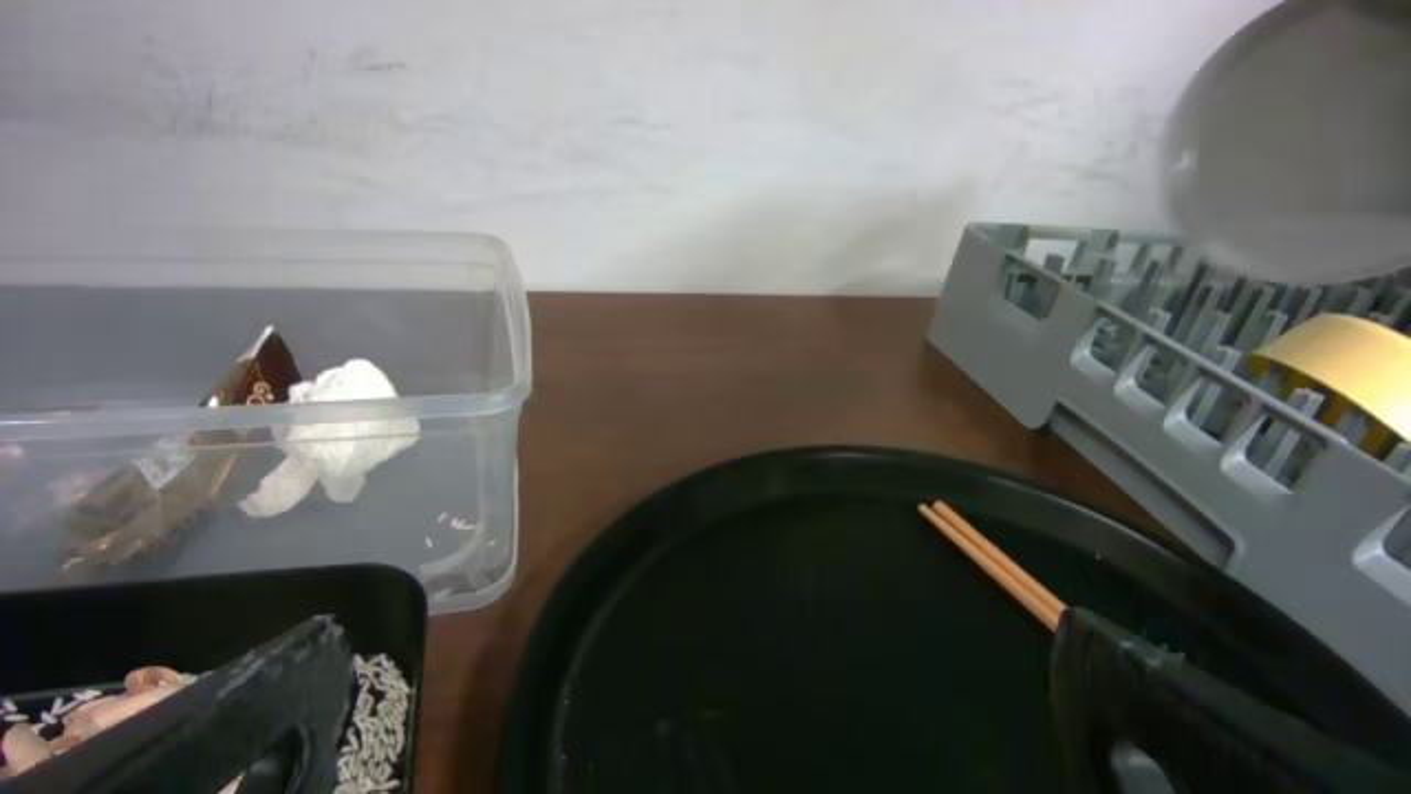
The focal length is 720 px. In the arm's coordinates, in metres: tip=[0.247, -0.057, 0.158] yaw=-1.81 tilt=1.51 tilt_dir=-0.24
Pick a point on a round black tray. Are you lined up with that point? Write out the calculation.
Round black tray: at (781, 649)
Spot straight below the gripper: below the picture
Gap right in the picture ≈ 0.054 m
Gap up in the picture ≈ 0.153 m
Picture right, in the arm's axes = (cos(yaw), sin(yaw)) = (cos(-1.81), sin(-1.81)) = (-0.237, -0.972)
Picture up, in the arm's axes = (-sin(yaw), cos(yaw)) = (0.972, -0.237)
Move = gap right × picture right + gap up × picture up = 0.054 × (-0.237, -0.972) + 0.153 × (0.972, -0.237) = (0.136, -0.089) m
New position = tip + move = (0.247, -0.057) + (0.136, -0.089) = (0.383, -0.146) m
Length of the move = √(0.136² + (-0.089)²) = 0.163 m
Lined up (within 0.02 m)? 0.163 ≥ 0.02, so no
